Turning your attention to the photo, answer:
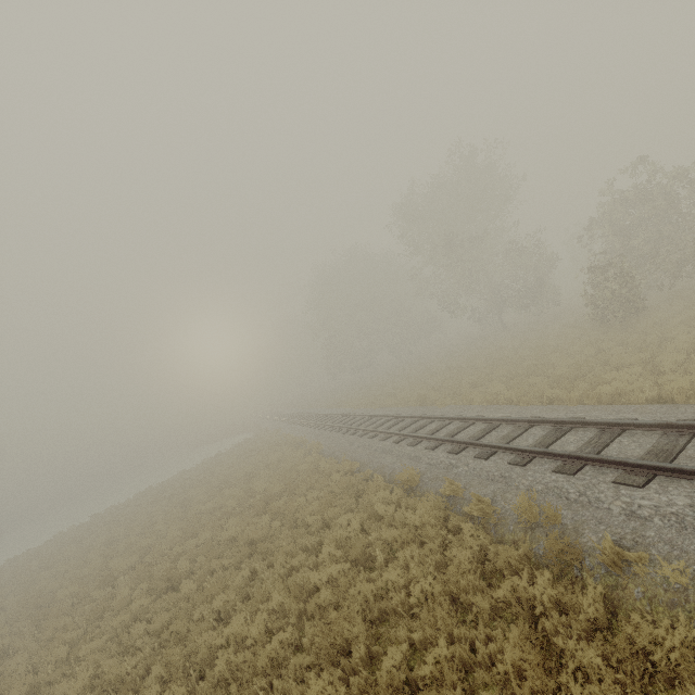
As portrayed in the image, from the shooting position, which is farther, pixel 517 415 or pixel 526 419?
pixel 517 415

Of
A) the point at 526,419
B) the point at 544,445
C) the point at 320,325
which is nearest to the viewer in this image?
the point at 544,445

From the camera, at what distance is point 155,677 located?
7242mm

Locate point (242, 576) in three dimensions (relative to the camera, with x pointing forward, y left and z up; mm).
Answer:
(10141, 3058, -6671)

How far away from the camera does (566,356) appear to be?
55.8 feet

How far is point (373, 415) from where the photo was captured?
20016 millimetres

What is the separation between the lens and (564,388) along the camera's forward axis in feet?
41.2

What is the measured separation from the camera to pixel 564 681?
3963mm

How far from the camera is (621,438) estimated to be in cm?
758

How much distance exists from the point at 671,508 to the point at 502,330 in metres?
30.0

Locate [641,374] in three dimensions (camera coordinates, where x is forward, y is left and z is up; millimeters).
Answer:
(11414, -9648, -874)

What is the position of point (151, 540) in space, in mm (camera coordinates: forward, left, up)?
(16000, 9025, -8875)

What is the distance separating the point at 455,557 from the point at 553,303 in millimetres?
27819

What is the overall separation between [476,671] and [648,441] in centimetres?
556

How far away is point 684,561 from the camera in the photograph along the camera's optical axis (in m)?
4.56

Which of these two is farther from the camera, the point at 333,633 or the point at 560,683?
the point at 333,633

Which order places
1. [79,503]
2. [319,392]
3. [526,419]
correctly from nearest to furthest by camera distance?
[526,419], [319,392], [79,503]

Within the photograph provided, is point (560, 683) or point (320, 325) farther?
point (320, 325)

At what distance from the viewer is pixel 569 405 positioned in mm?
11102

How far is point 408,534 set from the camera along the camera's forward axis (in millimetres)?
8141
